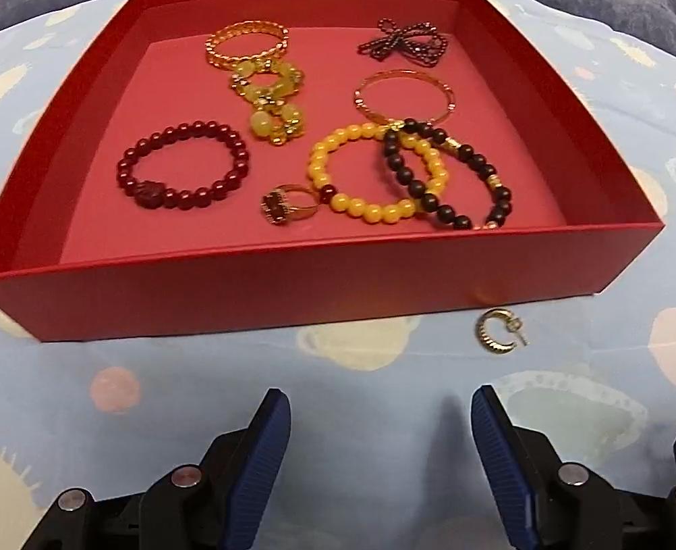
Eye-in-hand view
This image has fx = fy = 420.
Camera-to-dark bow located at x=405, y=43 range? A rough figure will do. Reply in plain English.

The distance between the lens and the dark bow located at x=405, y=43 is 0.25 metres.

whats closer to the camera the spot at x=407, y=114 or the red box located at x=310, y=286
Reply in plain English.

The nearer to the camera, of the spot at x=407, y=114 and the red box located at x=310, y=286, is the red box located at x=310, y=286.

How much distance separates the camera from the spot at x=467, y=30? A rough figure will do. Reply in plain English.

The distance from the camera to the spot at x=467, y=30 comes out to 0.25 metres.

How far off is the red box located at x=310, y=286 from the dark bow located at x=405, y=43? A rough figure will do. Reply in plain English.

The distance from the dark bow located at x=405, y=43 to the red box located at x=310, y=286 is 0.21 metres.

How much is the distance from the spot at x=452, y=174 to the spot at x=415, y=488? A rough figure will do. Reply in plain English.

The direct distance between the spot at x=452, y=174 and the spot at x=415, y=488 works out to 0.14 metres.

